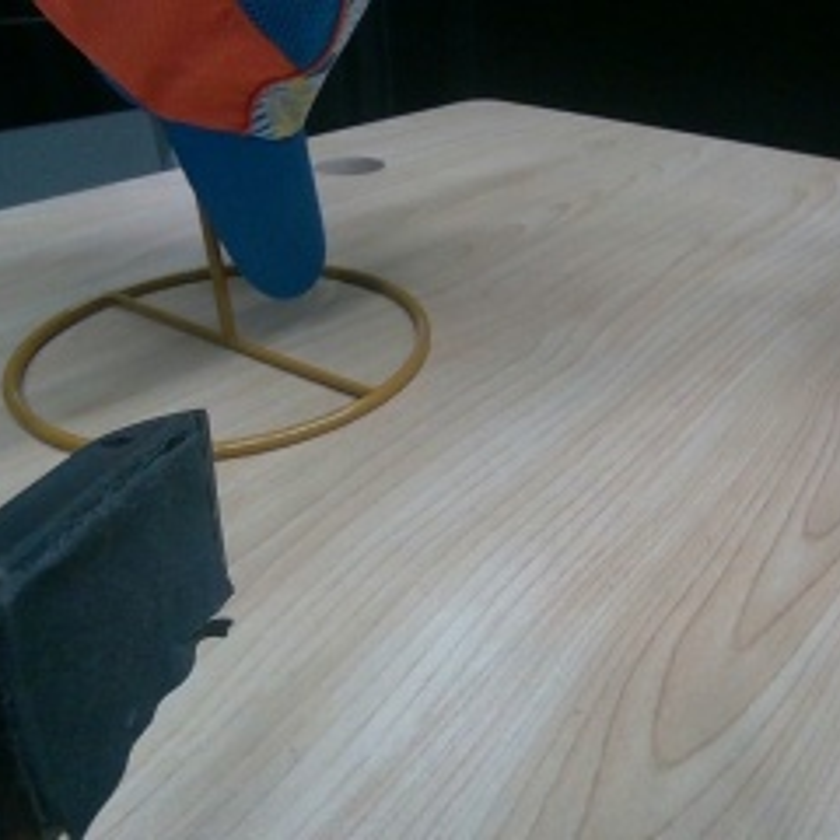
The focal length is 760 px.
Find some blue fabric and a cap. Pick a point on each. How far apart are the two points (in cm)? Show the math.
Blue fabric: pixel (253, 183), depth ≈ 27.1 cm
Cap: pixel (222, 61), depth ≈ 23.6 cm
Offset across the image ≈ 2.7 cm
Depth offset = 27.1 - 23.6 = 3.5 cm
Straight-line distance = √(offset across the image² + depth offset²) = √(2.7² + 3.5²) = 4.4 cm
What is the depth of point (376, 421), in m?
0.263
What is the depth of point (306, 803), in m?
0.149
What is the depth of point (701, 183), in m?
0.513
